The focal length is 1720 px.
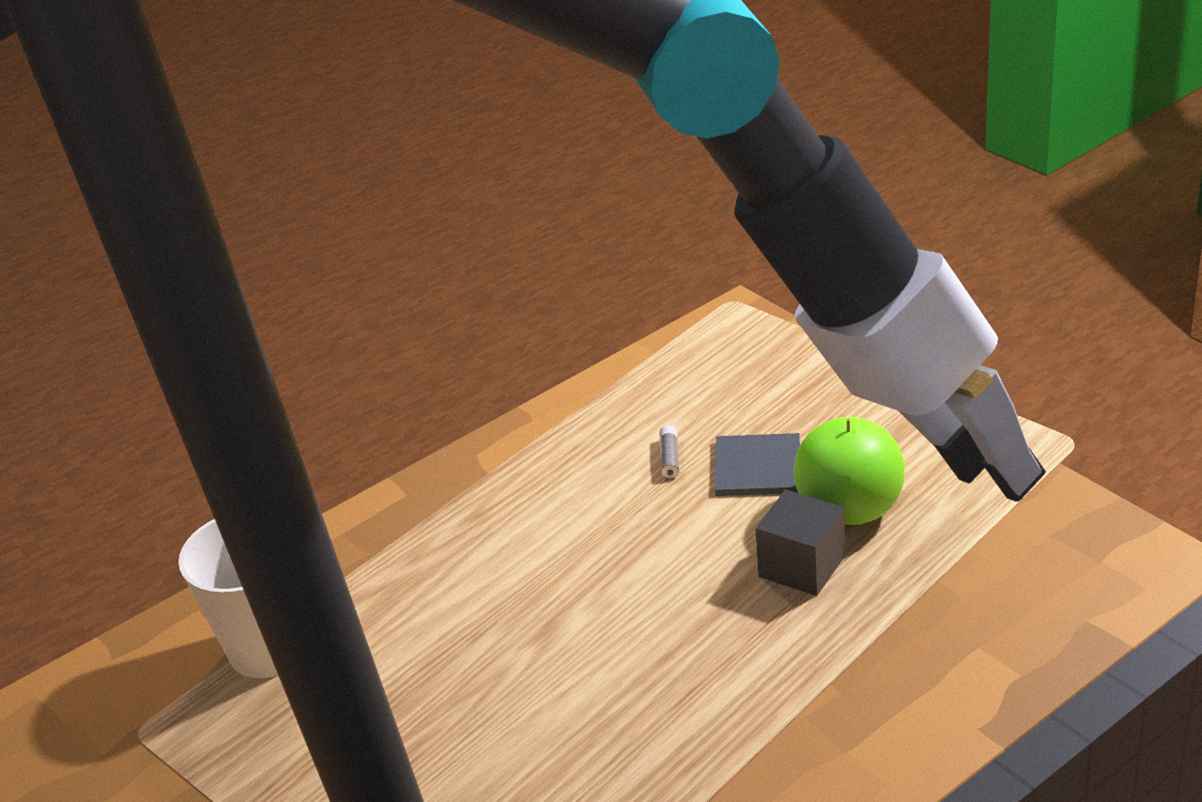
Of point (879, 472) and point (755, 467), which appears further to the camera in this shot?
point (755, 467)

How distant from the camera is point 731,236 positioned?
9.655 feet

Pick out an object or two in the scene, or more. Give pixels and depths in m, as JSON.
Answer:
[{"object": "cube", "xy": [800, 542], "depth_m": 1.193}, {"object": "tile", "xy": [755, 464], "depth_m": 1.329}]

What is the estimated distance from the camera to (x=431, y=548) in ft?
4.26

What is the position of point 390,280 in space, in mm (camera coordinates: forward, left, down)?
(2941, 361, -207)

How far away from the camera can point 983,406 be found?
76.2 centimetres

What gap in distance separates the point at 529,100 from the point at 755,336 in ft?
6.71

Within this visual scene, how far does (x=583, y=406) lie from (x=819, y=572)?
0.30m

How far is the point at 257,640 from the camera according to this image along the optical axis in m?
1.18

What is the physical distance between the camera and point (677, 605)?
48.11 inches

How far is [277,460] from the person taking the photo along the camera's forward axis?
688 mm

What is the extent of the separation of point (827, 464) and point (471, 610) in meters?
0.28

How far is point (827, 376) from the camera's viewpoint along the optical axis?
1420 mm

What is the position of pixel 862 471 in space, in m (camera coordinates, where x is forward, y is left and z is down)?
(1.223, -0.186, 0.050)

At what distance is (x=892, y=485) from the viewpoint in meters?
1.23

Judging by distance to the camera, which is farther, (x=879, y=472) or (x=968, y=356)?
(x=879, y=472)

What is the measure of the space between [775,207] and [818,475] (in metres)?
0.53

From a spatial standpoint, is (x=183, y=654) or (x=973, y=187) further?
(x=973, y=187)
